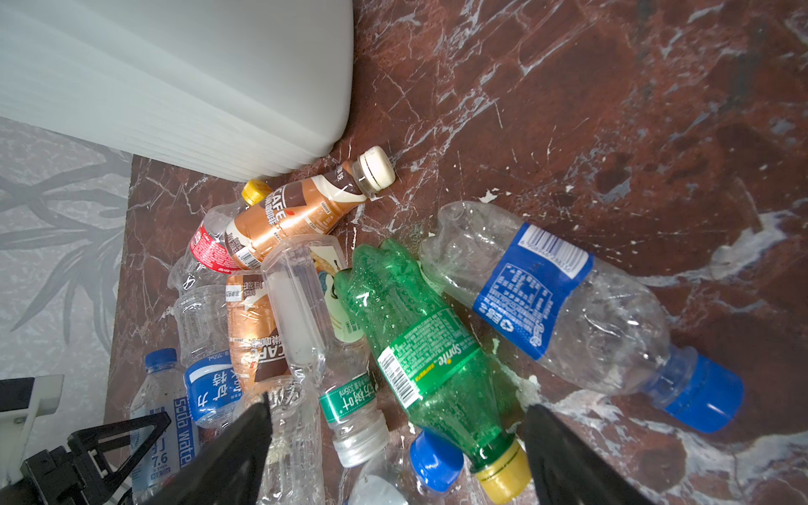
(1) A stop to keep the blue-capped bottle at <576, 312> from being shoved away by the gripper should go on which side of the blue-capped bottle at <576, 312>, left or right, in the camera's view?
Solution: right
(2) If the blue-capped bottle at <576, 312> were turned to face toward the green bottle at <430, 358>, which way would it face in the image, right or left?
Solution: left
(3) Judged from the camera's view, is the sentence 'the blue label at <543, 267> is not on the gripper's right' true or false?
Solution: false
